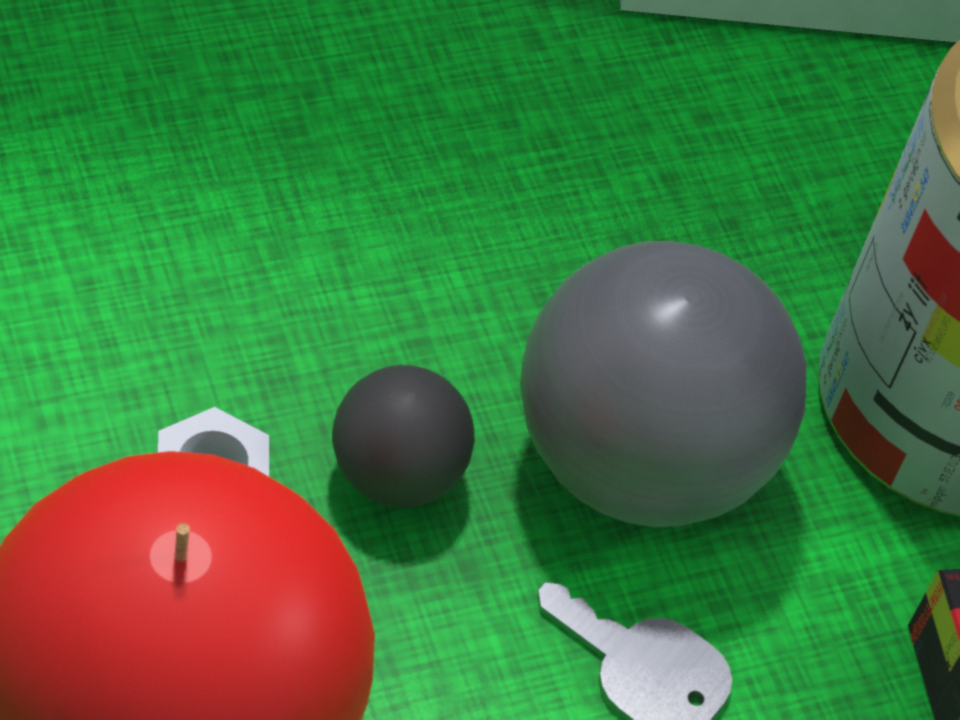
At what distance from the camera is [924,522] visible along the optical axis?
62.3cm

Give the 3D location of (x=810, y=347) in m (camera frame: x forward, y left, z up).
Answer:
(0.649, -0.084, 0.003)

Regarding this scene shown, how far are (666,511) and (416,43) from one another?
6.95 inches

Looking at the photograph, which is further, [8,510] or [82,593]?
[8,510]

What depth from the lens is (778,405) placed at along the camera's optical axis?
22.51 inches

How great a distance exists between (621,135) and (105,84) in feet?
0.451

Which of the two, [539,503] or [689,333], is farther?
[539,503]

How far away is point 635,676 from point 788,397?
0.073 m

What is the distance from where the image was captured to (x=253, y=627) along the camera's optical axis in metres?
0.496

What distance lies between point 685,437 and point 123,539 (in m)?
0.133

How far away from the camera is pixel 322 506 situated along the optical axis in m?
0.601

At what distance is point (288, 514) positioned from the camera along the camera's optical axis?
1.692 feet

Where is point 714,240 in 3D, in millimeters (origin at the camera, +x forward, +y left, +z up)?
(666, -61, 31)

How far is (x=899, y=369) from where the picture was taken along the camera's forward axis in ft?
1.949

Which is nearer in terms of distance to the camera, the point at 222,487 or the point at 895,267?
the point at 222,487

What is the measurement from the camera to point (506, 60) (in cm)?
69.3

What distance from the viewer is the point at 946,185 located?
55.2 centimetres
